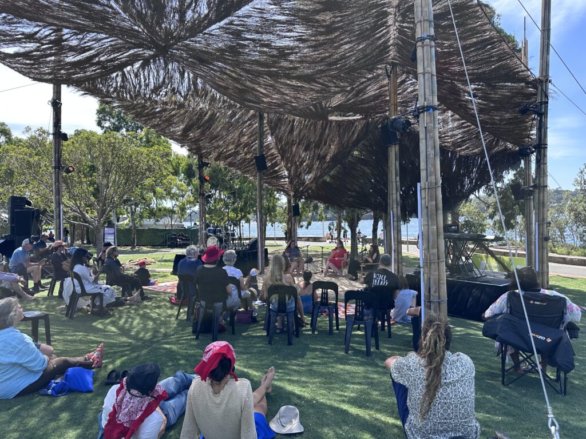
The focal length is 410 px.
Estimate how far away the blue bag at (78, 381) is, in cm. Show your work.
Opposite edges: (63, 379), (93, 379)
Actual size ~ 27.1 cm
Apparent size = 93 - 63 = 30 px
Depth = focal length * actual size / apparent size = 410 * 27.1 / 30 = 370.4 cm
